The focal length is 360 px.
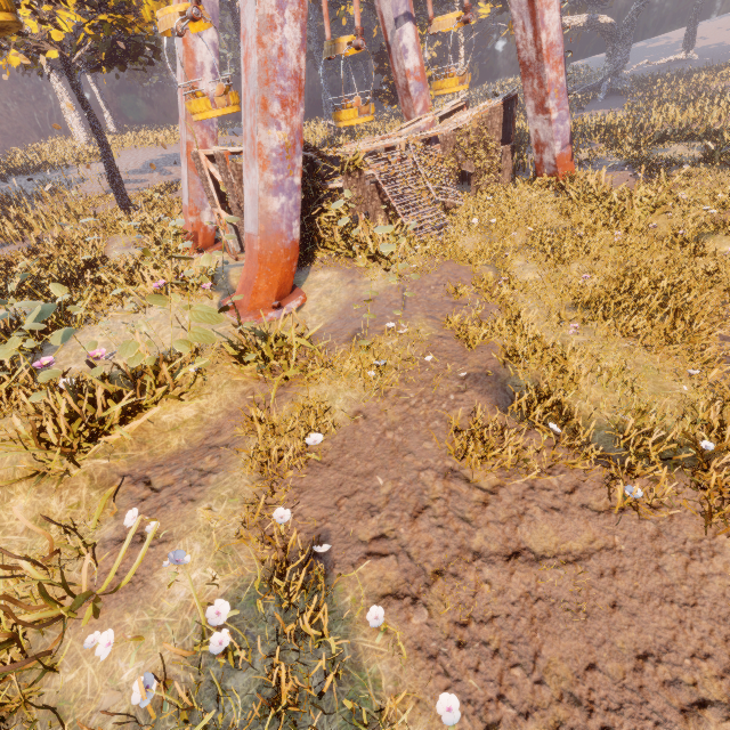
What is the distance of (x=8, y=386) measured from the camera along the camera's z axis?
783 cm

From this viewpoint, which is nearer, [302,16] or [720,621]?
[720,621]

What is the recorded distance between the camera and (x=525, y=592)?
409 centimetres

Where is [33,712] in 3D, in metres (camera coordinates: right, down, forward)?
(-3.28, 3.44, 3.62)

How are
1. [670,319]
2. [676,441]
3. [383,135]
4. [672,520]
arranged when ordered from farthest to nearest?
1. [383,135]
2. [670,319]
3. [676,441]
4. [672,520]

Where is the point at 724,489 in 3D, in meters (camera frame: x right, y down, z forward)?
(4.24, 1.47, 4.30)

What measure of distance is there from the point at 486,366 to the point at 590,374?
1.82 metres

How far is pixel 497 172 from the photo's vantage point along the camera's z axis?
18.0 metres

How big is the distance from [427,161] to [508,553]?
47.6 feet

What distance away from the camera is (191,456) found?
21.7 ft

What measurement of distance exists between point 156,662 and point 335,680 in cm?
187

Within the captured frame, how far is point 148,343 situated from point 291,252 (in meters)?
5.15

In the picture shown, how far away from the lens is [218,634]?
3.56 meters

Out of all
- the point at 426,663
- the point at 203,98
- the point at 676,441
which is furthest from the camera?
the point at 203,98

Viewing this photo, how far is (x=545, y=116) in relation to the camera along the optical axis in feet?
49.6

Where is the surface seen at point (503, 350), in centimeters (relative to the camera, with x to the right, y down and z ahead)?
(279, -29, 734)

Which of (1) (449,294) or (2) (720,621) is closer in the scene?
(2) (720,621)

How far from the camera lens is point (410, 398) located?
6.76 m

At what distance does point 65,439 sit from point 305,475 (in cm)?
434

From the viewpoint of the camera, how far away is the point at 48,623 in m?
3.92

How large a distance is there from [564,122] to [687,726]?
18.7m

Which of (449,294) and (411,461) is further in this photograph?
(449,294)

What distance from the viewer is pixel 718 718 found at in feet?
10.4
